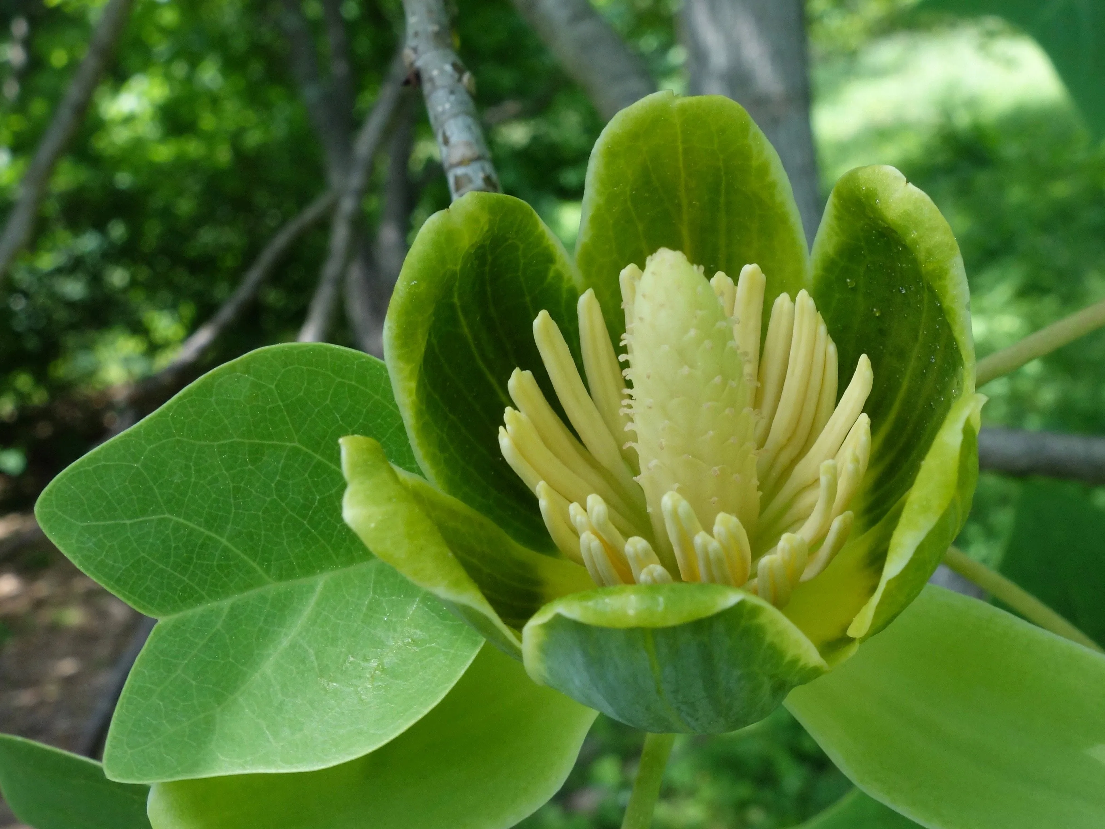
Depth to the yellow-green petal @ 670,654, please. (Unit: millimeters)
Measured from the camera, the yellow-green petal @ 670,654 is 149mm away.

Please compute the straight-line distance between the green petal @ 1044,748 and the yellow-green petal @ 670,654. (Unit: millimeters)
As the crow flies, the green petal @ 1044,748 to the yellow-green petal @ 670,654 is 48mm.

